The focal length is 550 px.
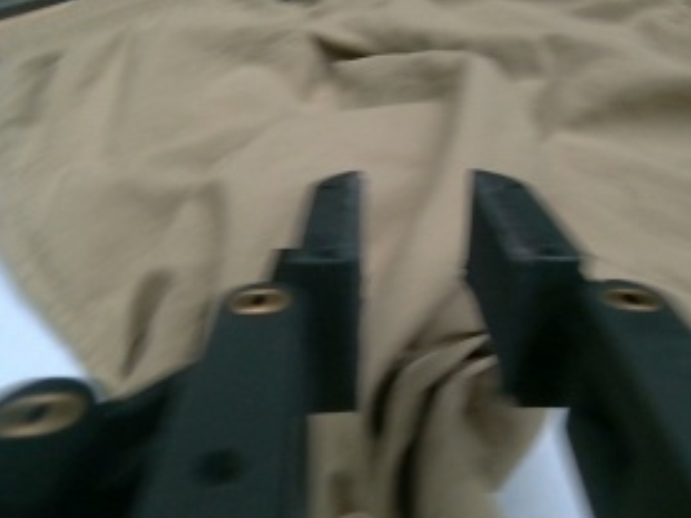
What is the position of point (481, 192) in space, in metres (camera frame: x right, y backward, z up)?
(0.027, -0.106, 0.013)

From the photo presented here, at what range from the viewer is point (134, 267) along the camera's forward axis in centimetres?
24.0

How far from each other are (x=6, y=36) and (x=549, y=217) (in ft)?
1.414

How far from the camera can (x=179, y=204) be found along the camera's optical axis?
0.262 metres

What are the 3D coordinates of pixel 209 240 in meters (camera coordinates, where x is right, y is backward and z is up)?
(-0.058, -0.241, 0.008)

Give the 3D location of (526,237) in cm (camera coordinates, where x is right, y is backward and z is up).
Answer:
(2.9, -8.7, 0.3)

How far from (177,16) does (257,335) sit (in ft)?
1.132

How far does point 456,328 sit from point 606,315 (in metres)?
0.112

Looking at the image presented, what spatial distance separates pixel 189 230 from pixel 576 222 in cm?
17.1

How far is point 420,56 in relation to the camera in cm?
29.9

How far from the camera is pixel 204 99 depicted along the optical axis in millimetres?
312

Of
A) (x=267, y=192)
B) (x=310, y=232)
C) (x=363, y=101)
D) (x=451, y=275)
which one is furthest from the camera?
(x=363, y=101)

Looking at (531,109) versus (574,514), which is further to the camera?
(531,109)

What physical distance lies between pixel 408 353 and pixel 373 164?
0.110 meters

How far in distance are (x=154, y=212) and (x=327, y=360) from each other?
0.645 feet

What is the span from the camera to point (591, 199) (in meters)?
0.242

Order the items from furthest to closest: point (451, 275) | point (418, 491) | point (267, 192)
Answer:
point (267, 192) > point (451, 275) > point (418, 491)

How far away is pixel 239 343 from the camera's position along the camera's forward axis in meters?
0.069

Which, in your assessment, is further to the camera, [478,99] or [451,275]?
[478,99]

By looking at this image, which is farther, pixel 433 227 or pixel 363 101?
pixel 363 101

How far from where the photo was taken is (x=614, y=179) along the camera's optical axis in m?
0.250

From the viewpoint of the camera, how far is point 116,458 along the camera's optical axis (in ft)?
0.214

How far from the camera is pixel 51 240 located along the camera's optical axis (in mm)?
253
